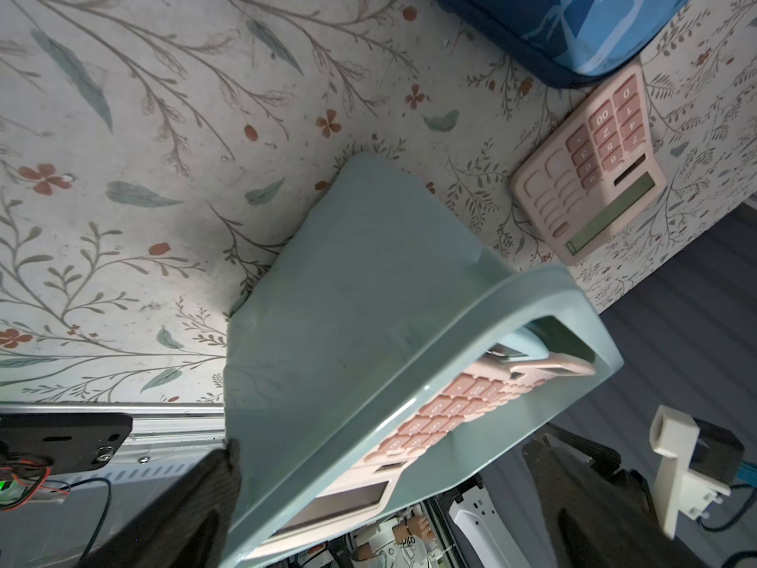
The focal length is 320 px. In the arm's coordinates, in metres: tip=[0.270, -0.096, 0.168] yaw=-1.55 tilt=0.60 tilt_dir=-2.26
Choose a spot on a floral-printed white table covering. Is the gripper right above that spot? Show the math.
Floral-printed white table covering: pixel (145, 133)
Spot straight below the gripper: (359, 408)
Gap right in the image: about -0.041 m
Gap up in the image: about 0.039 m
Image right, in the arm's axes = (cos(yaw), sin(yaw)) = (cos(-1.55), sin(-1.55)) = (0.021, -1.000)
Image up, in the arm's axes = (-sin(yaw), cos(yaw)) = (1.000, 0.021)
Move = gap right * image right + gap up * image up = -0.041 * (0.021, -1.000) + 0.039 * (1.000, 0.021) = (0.038, 0.042) m
Target = tip + move = (0.270, -0.096) + (0.038, 0.042) = (0.308, -0.054) m
Length of the move = sqrt(0.038^2 + 0.042^2) = 0.057 m
Lined up (within 0.02 m)? 0.057 >= 0.02, so no
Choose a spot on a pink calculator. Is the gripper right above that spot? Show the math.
Pink calculator: pixel (590, 178)
Spot straight below the gripper: (359, 408)
Gap right in the image: about 0.274 m
Gap up in the image: about -0.052 m, after correcting for the viewing angle (in raw pixels, the point is above the landing spot)
Image right, in the arm's axes = (cos(yaw), sin(yaw)) = (cos(-1.55), sin(-1.55)) = (0.021, -1.000)
Image up, in the arm's axes = (-sin(yaw), cos(yaw)) = (1.000, 0.021)
Move = gap right * image right + gap up * image up = 0.274 * (0.021, -1.000) + (-0.052) * (1.000, 0.021) = (-0.046, -0.275) m
Target = tip + move = (0.270, -0.096) + (-0.046, -0.275) = (0.224, -0.371) m
Length of the move = sqrt((-0.046)^2 + (-0.275)^2) = 0.279 m
Lined up (within 0.02 m)? 0.279 >= 0.02, so no
